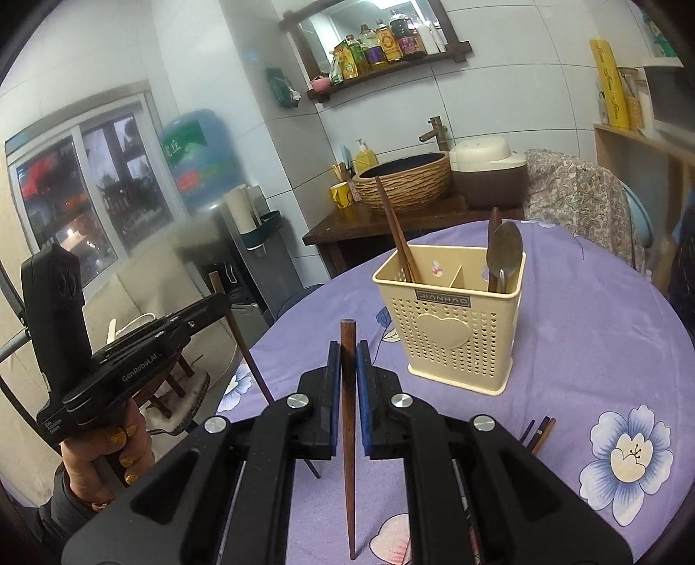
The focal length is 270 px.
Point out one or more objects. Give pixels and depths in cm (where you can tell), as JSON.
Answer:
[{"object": "metal spoon", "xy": [506, 250], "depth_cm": 20.5}, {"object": "leaning chopstick", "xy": [393, 226], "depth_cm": 28.6}, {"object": "purple flowered tabletop", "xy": [586, 330]}]

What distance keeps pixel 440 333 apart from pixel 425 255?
0.089m

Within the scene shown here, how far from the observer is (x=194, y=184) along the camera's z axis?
85.4 centimetres

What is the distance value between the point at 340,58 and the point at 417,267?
1.097 m

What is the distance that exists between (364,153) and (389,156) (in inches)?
4.88

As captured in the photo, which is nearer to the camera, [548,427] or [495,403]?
[548,427]

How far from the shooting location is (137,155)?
2.742 ft

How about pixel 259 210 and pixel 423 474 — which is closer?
pixel 423 474

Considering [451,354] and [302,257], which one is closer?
[451,354]

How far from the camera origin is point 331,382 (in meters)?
0.093

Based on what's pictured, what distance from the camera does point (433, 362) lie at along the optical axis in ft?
0.958

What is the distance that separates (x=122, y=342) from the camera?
0.471ft

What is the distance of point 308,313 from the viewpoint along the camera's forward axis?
534 mm

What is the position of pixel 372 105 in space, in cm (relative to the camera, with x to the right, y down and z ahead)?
(11.2, -79.2, 101.6)

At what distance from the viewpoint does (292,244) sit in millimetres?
1147

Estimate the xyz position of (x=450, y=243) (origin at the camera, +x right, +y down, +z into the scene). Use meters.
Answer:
(0.223, -0.082, 0.546)

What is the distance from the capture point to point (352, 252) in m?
1.088

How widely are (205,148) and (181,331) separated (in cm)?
96.1
